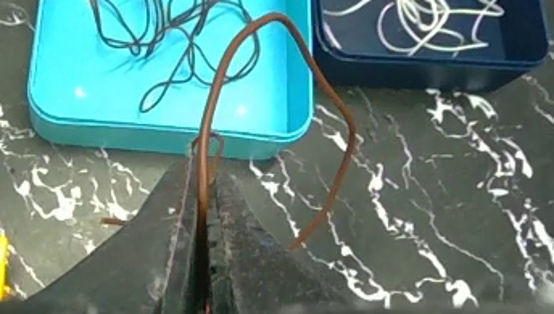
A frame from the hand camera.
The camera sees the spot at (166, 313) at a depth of 7 centimeters.
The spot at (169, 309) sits 8 centimeters from the camera.
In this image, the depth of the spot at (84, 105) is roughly 48 centimeters.
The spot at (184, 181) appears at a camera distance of 13 centimeters.
